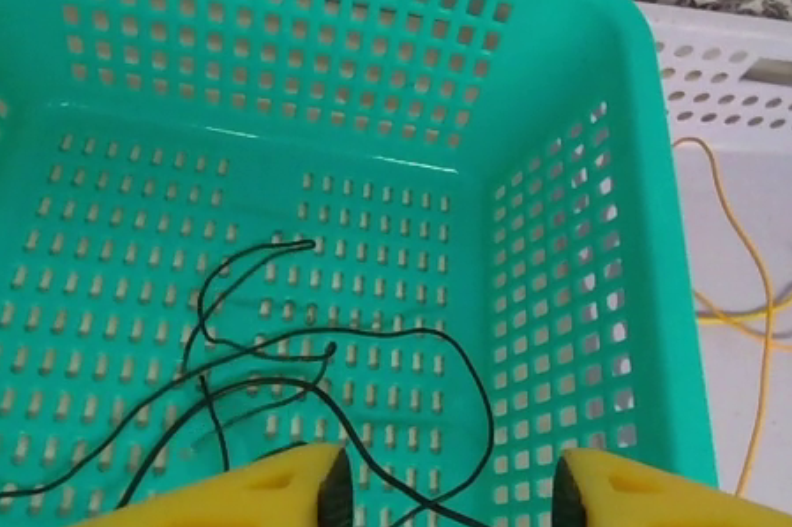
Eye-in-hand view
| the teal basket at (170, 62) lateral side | Left |
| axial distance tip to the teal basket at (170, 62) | 210 mm |
